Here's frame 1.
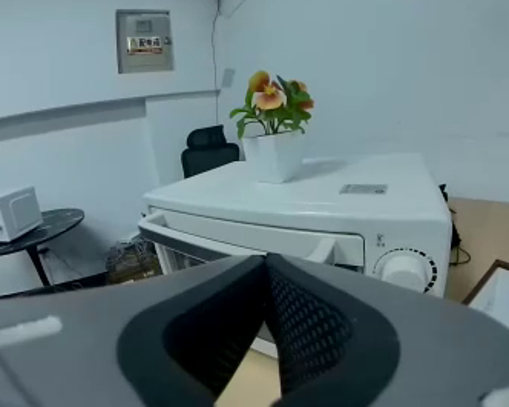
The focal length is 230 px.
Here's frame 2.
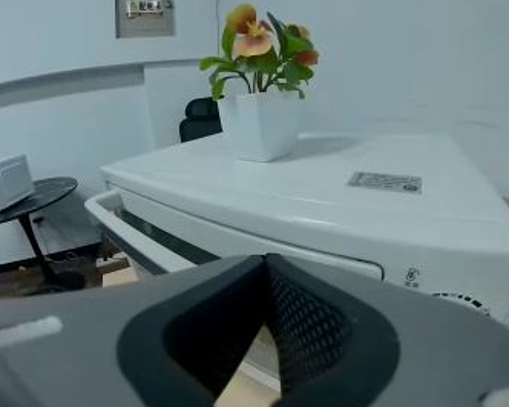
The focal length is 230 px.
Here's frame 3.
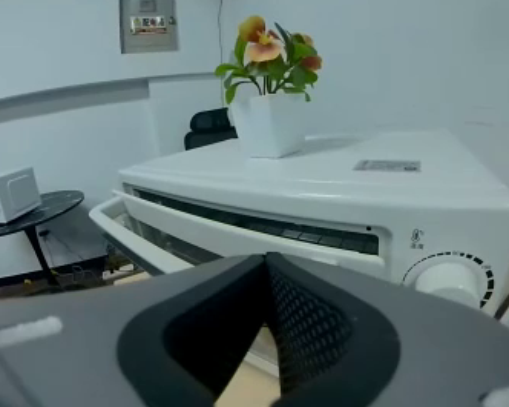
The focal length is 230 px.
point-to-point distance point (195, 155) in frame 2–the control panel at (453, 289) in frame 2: 28.5cm
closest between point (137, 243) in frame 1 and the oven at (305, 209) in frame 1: the oven at (305, 209) in frame 1
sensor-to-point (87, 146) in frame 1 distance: 155.5cm
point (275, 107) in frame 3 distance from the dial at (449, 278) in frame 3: 19.7cm
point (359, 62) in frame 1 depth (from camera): 83.8cm
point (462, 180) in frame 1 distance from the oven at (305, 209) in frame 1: 85.5cm
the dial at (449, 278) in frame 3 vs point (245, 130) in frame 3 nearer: the dial at (449, 278) in frame 3
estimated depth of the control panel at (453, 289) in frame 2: 8.9cm
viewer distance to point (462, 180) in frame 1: 68.1cm
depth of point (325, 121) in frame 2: 110.3cm
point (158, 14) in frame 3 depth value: 135.4cm
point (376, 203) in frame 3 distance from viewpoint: 11.9cm
